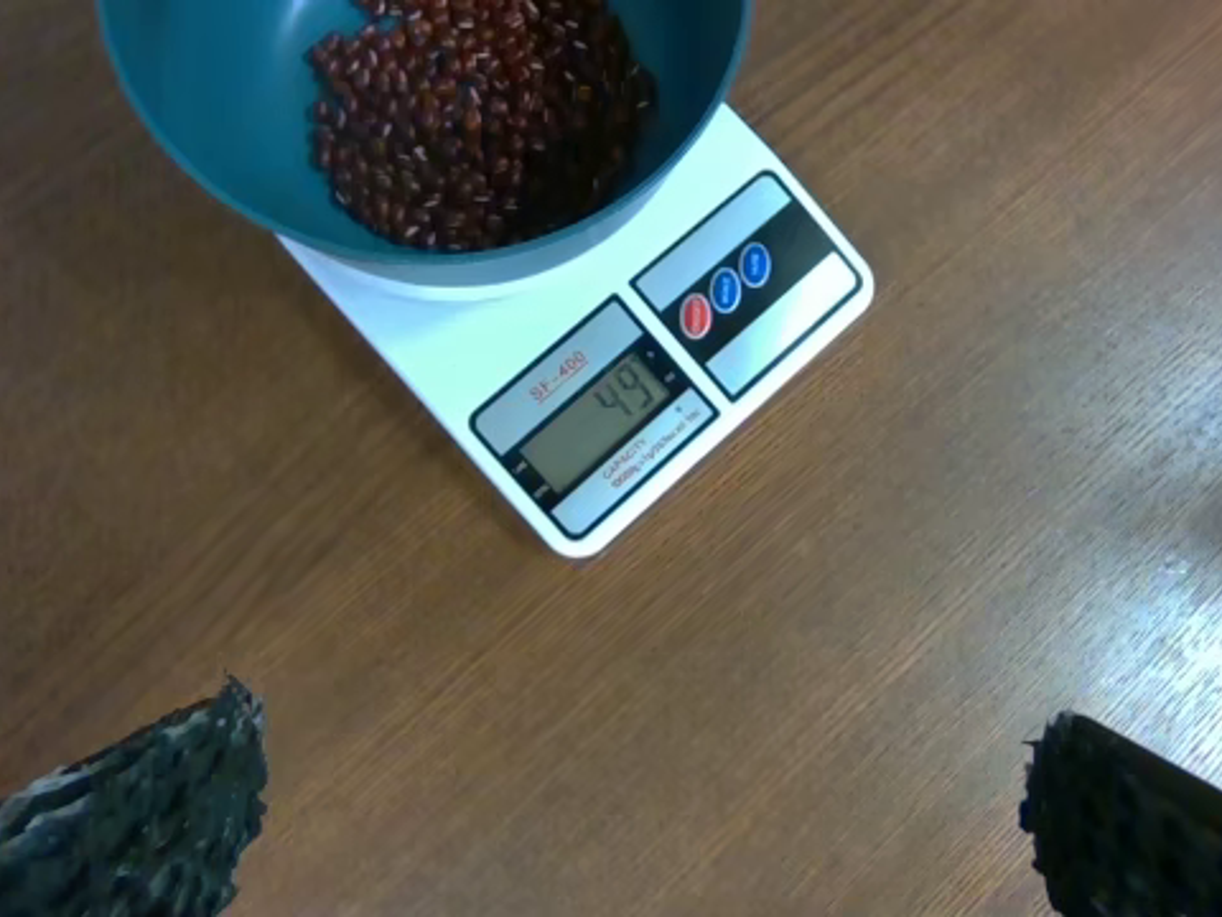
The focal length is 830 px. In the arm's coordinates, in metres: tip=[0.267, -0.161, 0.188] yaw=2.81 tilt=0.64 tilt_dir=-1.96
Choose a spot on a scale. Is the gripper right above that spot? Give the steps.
Scale: at (589, 378)
Where the gripper would land: (630, 658)
Offset right in the picture ≈ -0.016 m
Offset up in the picture ≈ 0.095 m
Picture right, in the arm's axes = (cos(yaw), sin(yaw)) = (cos(2.81), sin(2.81)) = (-0.946, 0.326)
Picture up, in the arm's axes = (-sin(yaw), cos(yaw)) = (-0.326, -0.946)
Move = offset right · picture right + offset up · picture up = -0.016 · (-0.946, 0.326) + 0.095 · (-0.326, -0.946) = (-0.016, -0.095) m
Goal = tip + move = (0.267, -0.161) + (-0.016, -0.095) = (0.251, -0.256) m
Distance to move = √((-0.016)² + (-0.095)²) = 0.096 m
Lined up (within 0.02 m)? 0.096 ≥ 0.02, so no
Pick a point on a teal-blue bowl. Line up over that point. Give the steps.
Teal-blue bowl: at (215, 75)
Where the gripper would land: (630, 658)
Offset right in the picture ≈ -0.126 m
Offset up in the picture ≈ 0.170 m
Picture right, in the arm's axes = (cos(yaw), sin(yaw)) = (cos(2.81), sin(2.81)) = (-0.946, 0.326)
Picture up, in the arm's axes = (-sin(yaw), cos(yaw)) = (-0.326, -0.946)
Move = offset right · picture right + offset up · picture up = -0.126 · (-0.946, 0.326) + 0.170 · (-0.326, -0.946) = (0.064, -0.202) m
Goal = tip + move = (0.267, -0.161) + (0.064, -0.202) = (0.331, -0.363) m
Distance to move = √(0.064² + (-0.202)²) = 0.212 m
Lined up already (within 0.02 m)? 0.212 ≥ 0.02, so no
